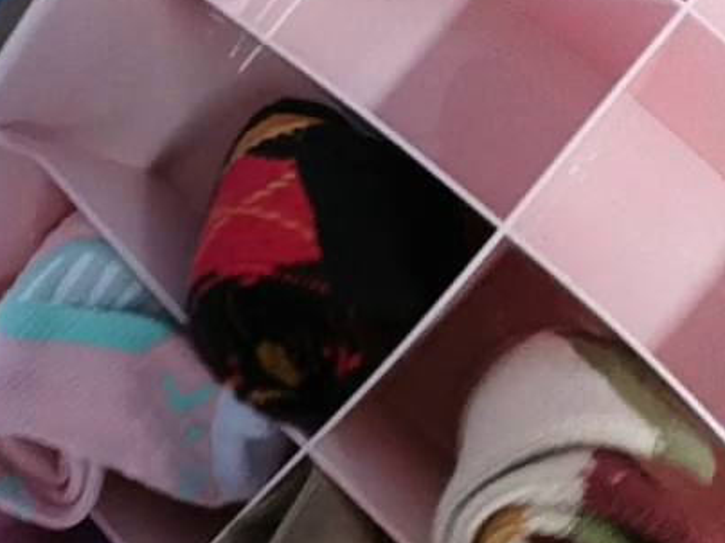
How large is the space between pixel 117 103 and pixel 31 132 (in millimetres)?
27

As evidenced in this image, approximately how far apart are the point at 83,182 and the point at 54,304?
40 mm

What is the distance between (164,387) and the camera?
0.127m

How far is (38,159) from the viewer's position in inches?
5.63

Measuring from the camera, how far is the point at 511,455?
0.103 metres

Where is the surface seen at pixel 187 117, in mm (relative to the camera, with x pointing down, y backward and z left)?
(-51, -191, 57)

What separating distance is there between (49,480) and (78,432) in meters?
0.024

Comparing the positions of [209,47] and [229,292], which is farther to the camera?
[209,47]

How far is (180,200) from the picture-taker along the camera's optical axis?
19.3 centimetres

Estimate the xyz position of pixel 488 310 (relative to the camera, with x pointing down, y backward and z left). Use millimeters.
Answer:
(11, -174, -37)

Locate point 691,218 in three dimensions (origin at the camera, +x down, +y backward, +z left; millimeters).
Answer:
(-16, -159, -96)

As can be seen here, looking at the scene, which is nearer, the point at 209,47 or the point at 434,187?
the point at 434,187

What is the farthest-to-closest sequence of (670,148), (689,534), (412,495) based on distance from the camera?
1. (670,148)
2. (412,495)
3. (689,534)

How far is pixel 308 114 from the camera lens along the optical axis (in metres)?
0.144

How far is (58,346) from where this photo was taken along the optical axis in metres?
0.117

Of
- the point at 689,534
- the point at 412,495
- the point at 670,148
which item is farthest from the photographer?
the point at 670,148

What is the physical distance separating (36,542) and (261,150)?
117 millimetres

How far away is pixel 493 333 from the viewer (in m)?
0.174

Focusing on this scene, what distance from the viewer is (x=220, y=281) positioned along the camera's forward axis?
102 mm

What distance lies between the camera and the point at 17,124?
140mm

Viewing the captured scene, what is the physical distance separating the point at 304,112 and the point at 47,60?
68 millimetres

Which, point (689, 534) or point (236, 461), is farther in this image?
point (236, 461)

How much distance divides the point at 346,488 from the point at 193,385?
42mm
